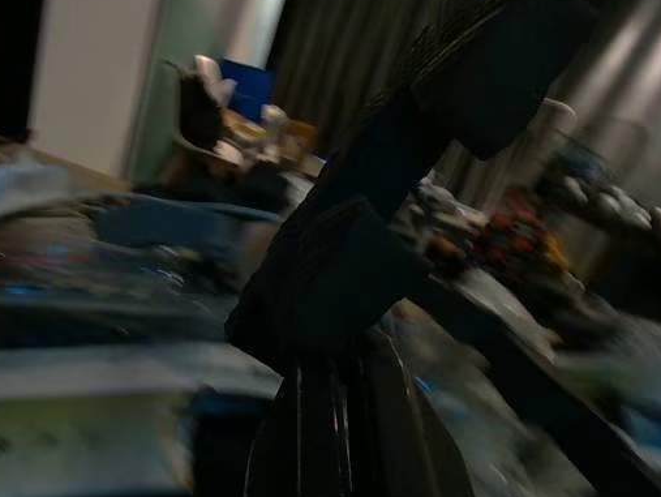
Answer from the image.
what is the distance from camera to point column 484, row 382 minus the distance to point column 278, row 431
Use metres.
0.172 metres

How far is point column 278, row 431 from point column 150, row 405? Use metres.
0.138 metres

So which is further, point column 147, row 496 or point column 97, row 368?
Point column 97, row 368

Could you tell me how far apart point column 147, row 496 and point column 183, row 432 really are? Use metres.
0.025 metres

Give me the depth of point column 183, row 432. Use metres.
0.191 metres

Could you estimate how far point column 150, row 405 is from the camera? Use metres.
0.197 metres

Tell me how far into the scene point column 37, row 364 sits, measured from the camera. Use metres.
0.207 metres

